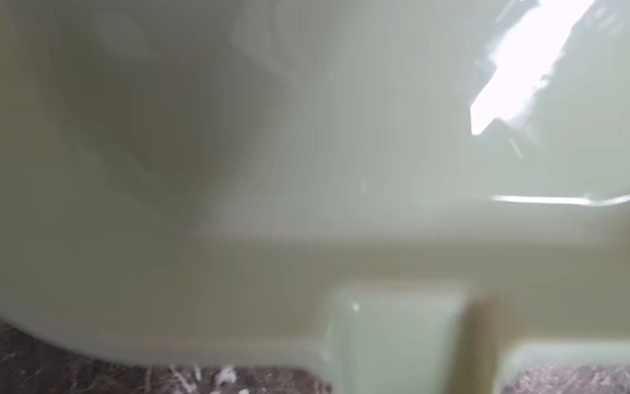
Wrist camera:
(1) Estimate the camera's range to pixel (625, 84).
Solution: 0.063 meters
(2) Estimate the camera's range to pixel (550, 179).
Solution: 0.069 meters
(3) Estimate the camera's range to pixel (412, 73).
Solution: 0.070 meters
(4) Estimate the camera's range to pixel (571, 155).
Solution: 0.067 meters
(5) Estimate the camera's range to pixel (554, 379).
Solution: 0.166 meters
(6) Estimate the camera's range to pixel (520, 87).
Solution: 0.067 meters
(7) How much distance separates the camera from pixel (472, 171)?
Solution: 0.071 meters
